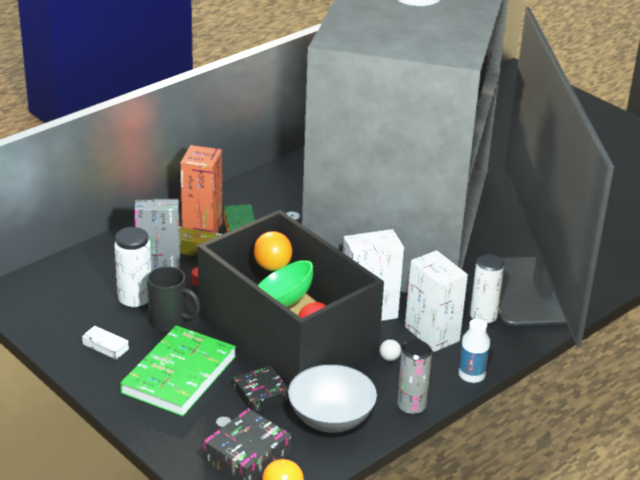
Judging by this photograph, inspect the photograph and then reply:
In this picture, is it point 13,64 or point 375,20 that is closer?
point 375,20

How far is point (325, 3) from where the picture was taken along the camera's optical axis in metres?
5.79

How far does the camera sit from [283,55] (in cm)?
300.8

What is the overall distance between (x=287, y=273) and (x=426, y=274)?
268 mm

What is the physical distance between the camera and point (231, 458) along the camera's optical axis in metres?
2.26

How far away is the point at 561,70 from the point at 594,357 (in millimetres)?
1559

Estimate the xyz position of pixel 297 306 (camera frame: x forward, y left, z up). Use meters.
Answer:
(2.572, 0.043, -0.126)

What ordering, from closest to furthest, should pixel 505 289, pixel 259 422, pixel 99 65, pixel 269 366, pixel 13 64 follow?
pixel 259 422 < pixel 269 366 < pixel 505 289 < pixel 99 65 < pixel 13 64

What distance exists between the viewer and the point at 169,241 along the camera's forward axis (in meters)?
2.70

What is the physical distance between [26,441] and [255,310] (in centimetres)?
81.3

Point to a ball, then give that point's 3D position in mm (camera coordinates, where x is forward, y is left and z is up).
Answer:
[390,350], at (2529, -131, -206)

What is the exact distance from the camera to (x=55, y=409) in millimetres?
3016

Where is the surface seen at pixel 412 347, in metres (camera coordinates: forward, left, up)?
(2.377, -0.162, -0.188)

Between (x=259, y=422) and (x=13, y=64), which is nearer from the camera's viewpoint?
(x=259, y=422)

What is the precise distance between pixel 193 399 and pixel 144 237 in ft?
1.15

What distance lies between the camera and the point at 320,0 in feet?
19.08

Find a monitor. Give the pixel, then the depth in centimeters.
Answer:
(553, 193), 256.1 centimeters

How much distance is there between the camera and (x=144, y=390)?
242.6cm

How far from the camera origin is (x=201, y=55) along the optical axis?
5.35m
